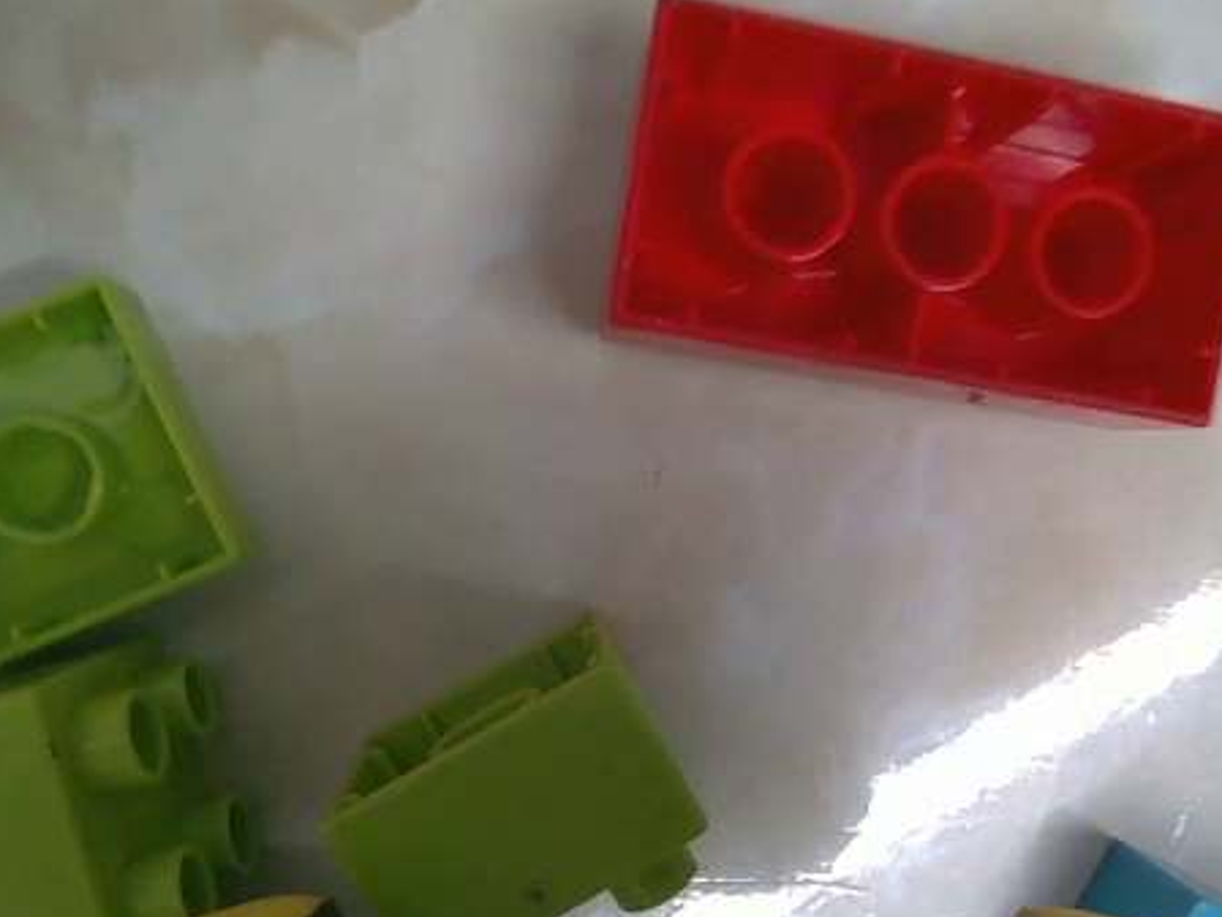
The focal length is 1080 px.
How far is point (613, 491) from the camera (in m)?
0.128
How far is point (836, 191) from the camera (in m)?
0.106
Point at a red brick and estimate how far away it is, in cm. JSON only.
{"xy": [934, 208], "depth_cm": 11.1}
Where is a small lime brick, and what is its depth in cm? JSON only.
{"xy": [515, 817], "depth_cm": 9.8}
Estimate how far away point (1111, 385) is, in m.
0.115
